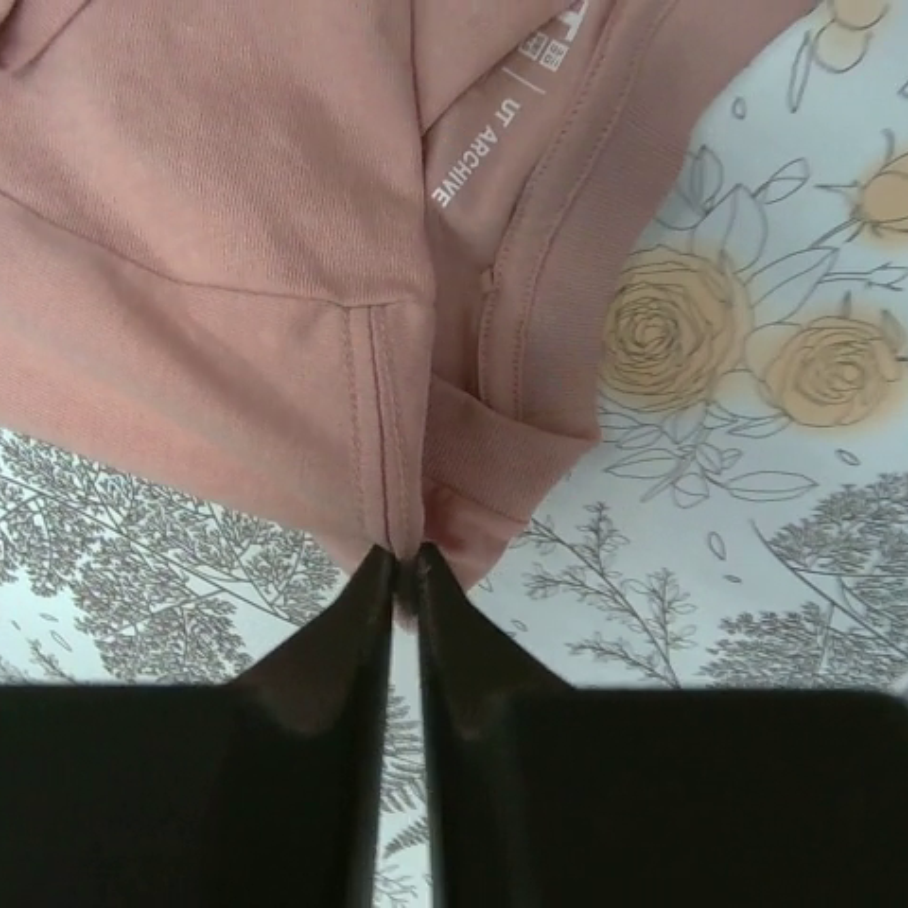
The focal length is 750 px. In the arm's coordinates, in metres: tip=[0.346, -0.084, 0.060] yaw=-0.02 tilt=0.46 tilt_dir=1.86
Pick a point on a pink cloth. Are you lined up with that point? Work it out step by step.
Pink cloth: pixel (273, 256)
Spot straight below the gripper: (421, 503)
Error right in the image ≈ -0.032 m
Error up in the image ≈ 0.054 m
Image right, in the arm's axes = (cos(yaw), sin(yaw)) = (cos(-0.02), sin(-0.02)) = (1.000, -0.020)
Image up, in the arm's axes = (-sin(yaw), cos(yaw)) = (0.020, 1.000)
Move = error right · image right + error up · image up = -0.032 · (1.000, -0.020) + 0.054 · (0.020, 1.000) = (-0.031, 0.055) m
Goal = tip + move = (0.346, -0.084) + (-0.031, 0.055) = (0.315, -0.029) m
Length of the move = √((-0.031)² + 0.055²) = 0.063 m
Lined up (within 0.02 m)? 0.063 ≥ 0.02, so no
